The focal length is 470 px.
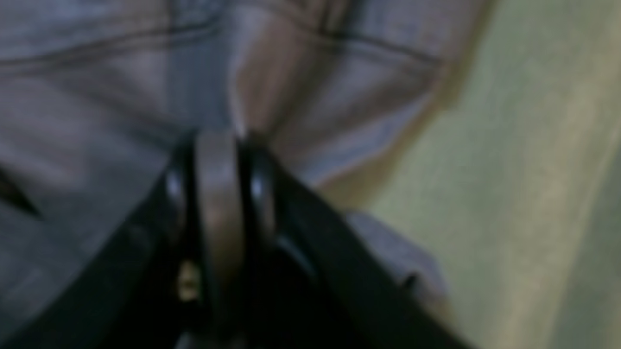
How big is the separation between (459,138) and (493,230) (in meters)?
0.02

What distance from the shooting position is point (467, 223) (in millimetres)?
119

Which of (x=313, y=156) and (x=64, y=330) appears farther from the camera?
(x=313, y=156)

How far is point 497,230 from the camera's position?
119 millimetres

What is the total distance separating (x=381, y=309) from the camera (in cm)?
6.8

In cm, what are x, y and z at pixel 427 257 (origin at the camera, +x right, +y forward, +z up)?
(2.7, 11.8, -2.0)

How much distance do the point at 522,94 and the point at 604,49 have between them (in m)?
0.02

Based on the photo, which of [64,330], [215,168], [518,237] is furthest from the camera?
[518,237]

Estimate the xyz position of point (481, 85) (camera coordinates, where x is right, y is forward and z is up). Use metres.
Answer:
(0.039, 0.121, 0.021)

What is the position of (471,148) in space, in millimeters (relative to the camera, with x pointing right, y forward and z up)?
(37, 121, 6)

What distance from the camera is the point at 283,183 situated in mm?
96

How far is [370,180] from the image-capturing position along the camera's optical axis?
0.12 m

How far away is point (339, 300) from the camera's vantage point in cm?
6.9

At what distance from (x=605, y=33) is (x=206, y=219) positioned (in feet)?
0.32

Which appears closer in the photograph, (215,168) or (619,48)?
(215,168)

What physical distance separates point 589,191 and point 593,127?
0.048 feet

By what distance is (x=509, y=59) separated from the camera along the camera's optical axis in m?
0.12

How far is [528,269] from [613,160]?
0.102ft

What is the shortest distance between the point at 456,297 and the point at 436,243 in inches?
0.54

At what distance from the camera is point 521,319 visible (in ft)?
0.39

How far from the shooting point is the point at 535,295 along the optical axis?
0.389ft

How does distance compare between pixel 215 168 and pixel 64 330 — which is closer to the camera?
pixel 64 330

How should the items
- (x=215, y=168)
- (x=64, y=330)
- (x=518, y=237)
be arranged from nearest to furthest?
1. (x=64, y=330)
2. (x=215, y=168)
3. (x=518, y=237)
